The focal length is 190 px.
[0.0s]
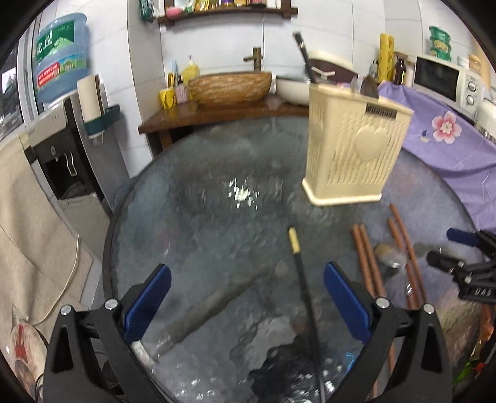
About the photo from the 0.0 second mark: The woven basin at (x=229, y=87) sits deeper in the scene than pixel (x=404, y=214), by 382 millimetres.
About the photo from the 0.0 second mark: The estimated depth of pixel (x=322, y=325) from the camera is 143 millimetres.
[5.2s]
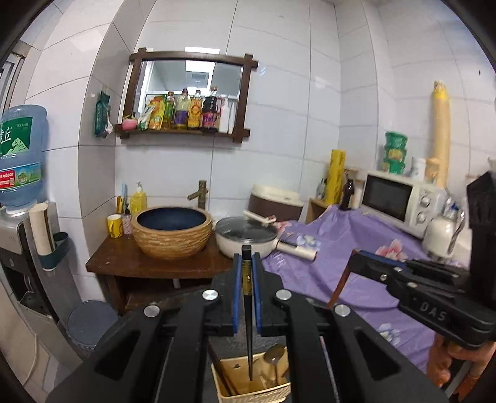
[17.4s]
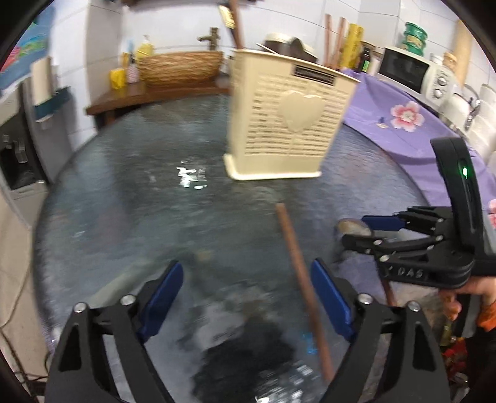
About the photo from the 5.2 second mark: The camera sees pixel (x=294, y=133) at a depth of 1155 millimetres.
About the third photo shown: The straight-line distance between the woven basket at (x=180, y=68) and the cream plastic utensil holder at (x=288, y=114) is 616 millimetres.
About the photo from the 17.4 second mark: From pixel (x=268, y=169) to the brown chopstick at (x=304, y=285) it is 150 millimetres.
